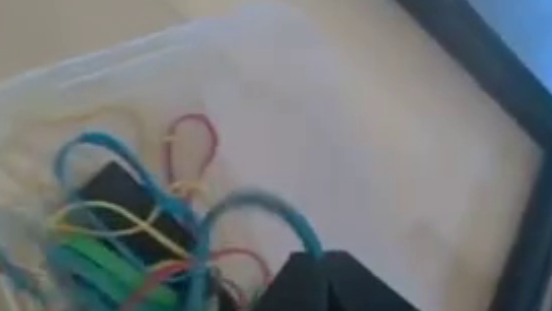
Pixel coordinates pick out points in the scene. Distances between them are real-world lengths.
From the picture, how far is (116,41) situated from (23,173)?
0.238ft

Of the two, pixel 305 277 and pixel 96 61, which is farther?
pixel 96 61

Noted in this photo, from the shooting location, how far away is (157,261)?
259 mm

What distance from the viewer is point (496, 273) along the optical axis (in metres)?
0.415

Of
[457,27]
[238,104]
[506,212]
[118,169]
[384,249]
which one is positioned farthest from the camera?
[506,212]

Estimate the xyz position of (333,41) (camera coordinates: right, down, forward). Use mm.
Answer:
(31, -61, 363)

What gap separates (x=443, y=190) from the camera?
39.8 centimetres

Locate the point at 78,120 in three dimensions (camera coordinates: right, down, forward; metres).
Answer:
(-0.085, -0.015, 0.280)

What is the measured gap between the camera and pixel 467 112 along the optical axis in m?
0.416

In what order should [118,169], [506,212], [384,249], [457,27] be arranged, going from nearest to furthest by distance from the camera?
[118,169] → [384,249] → [457,27] → [506,212]

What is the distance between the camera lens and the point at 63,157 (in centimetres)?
27.4

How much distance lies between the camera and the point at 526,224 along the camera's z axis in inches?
17.12

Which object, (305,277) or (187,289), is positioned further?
(187,289)

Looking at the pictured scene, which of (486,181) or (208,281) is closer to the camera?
(208,281)

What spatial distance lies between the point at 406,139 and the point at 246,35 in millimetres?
116

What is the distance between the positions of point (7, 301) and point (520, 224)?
12.55 inches

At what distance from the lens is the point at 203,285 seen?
26.8cm

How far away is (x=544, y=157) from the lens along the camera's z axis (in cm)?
45.3

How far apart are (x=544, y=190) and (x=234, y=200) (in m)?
0.232

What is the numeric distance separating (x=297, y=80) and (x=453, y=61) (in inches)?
4.72

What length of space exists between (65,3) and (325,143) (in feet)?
0.486

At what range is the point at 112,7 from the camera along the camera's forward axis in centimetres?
29.4

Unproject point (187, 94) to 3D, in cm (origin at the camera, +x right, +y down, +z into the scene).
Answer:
(-4.2, -2.8, 31.0)
